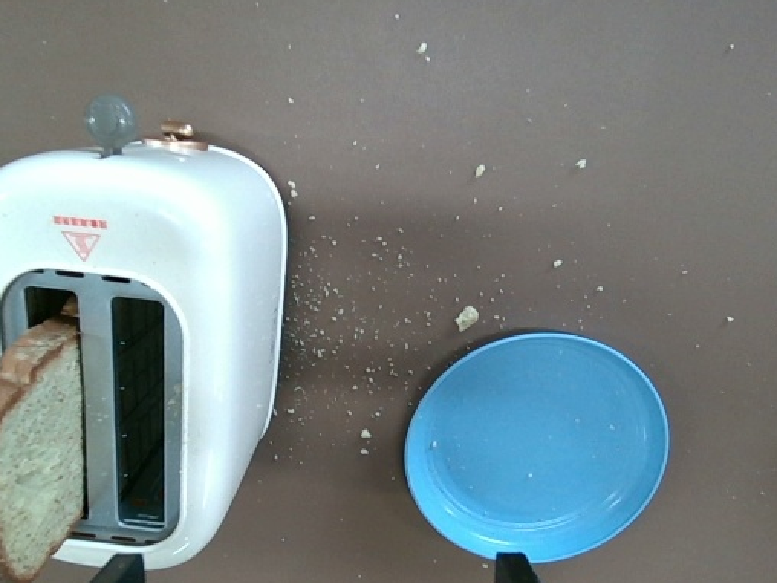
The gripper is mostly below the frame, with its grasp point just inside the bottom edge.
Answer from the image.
Input: Sideways, where's the blue plate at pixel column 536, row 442 compared to the fingertips?
A) right by 5.8 in
B) left by 5.8 in
Output: A
Input: Where is the toaster vertically relative to where my hand is pointing, in the wrist camera image?
A) up by 4.1 in
B) down by 4.1 in
Output: A
Input: The toaster, left or right of the fingertips, and how much?
A) right by 3.0 in
B) left by 3.0 in
Output: B
Input: hmm, the slice... left of my hand or right?
A) right
B) left
Output: B
Input: How far must the jaws travel forward to reach the level of the slice?
A) 3.2 in
B) 0.3 in
C) 0.7 in
D) 1.5 in
Output: A
